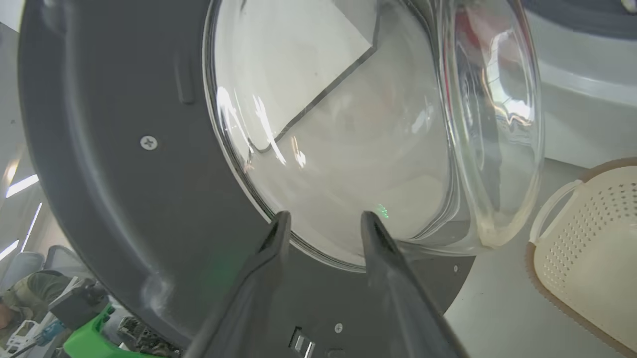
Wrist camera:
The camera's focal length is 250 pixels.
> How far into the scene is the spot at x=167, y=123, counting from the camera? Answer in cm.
12.8
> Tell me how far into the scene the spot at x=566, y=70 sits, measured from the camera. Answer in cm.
30.9
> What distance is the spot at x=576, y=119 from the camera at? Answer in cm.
35.7
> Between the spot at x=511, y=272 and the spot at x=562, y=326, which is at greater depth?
spot at x=511, y=272
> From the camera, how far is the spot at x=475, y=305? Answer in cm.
52.3
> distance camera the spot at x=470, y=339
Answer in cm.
49.4
